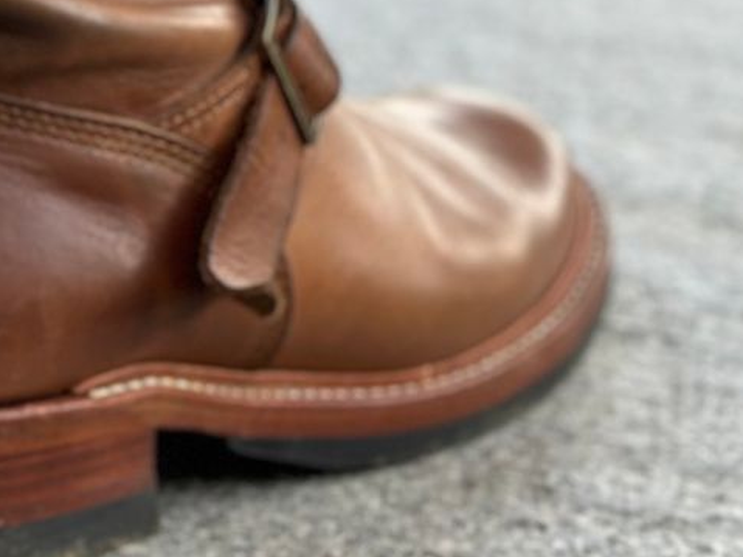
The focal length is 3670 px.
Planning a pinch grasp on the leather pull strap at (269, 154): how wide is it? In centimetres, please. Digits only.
1.9
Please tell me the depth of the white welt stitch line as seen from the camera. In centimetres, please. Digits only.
105.1
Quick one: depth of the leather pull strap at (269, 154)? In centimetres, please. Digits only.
101.8
